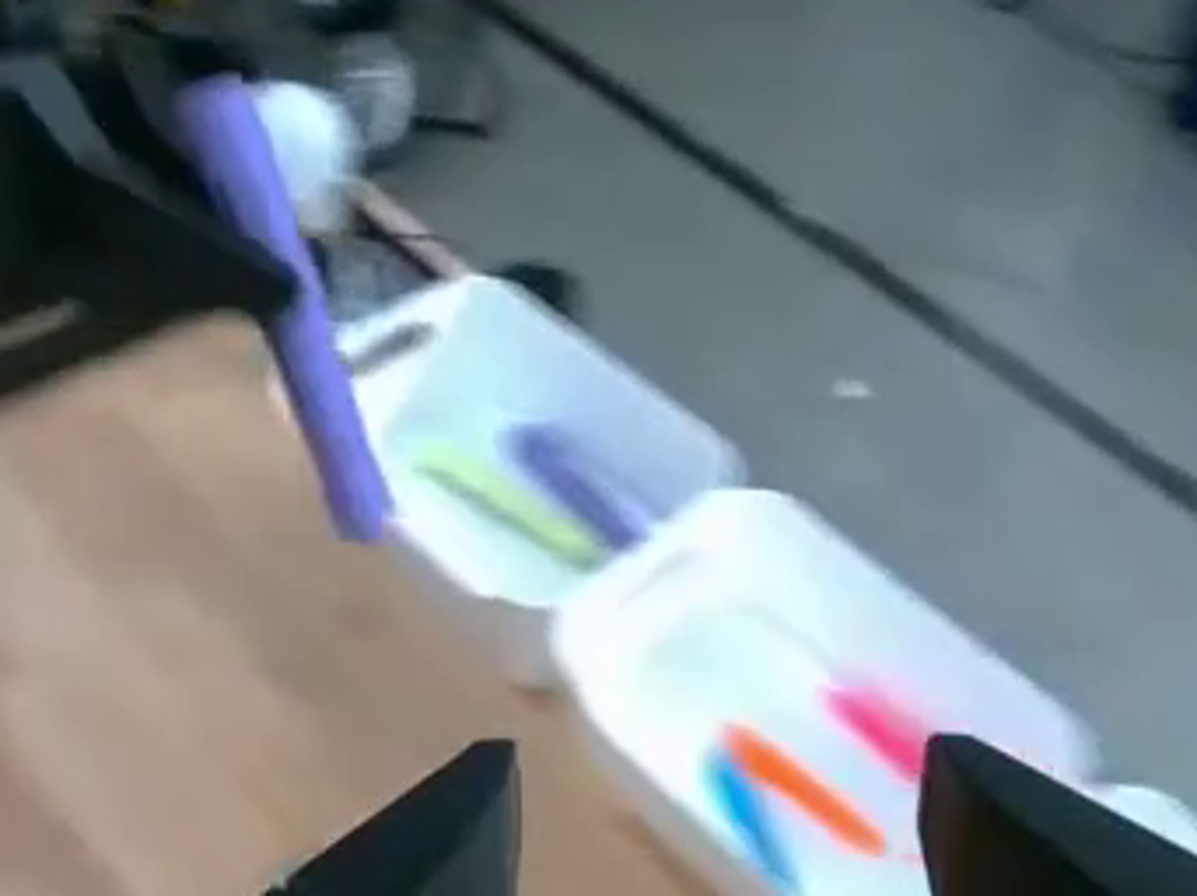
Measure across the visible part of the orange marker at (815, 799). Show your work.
Physical size ~ 8.6 cm
Edges: (726, 739), (886, 846)
Apparent size = sqrt((886 - 726)**2 + (846 - 739)**2) = 192 px
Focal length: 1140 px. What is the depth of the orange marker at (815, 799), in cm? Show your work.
Distance = focal length * physical size / apparent size = 1140 * 8.6 / 192 = 51.1 cm
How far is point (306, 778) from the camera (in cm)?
50.7
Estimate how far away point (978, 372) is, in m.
2.032
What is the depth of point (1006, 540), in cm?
178.6
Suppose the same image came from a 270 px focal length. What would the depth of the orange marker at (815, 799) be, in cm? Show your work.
Distance = focal length * physical size / apparent size = 270 * 8.6 / 192 = 12.1 cm
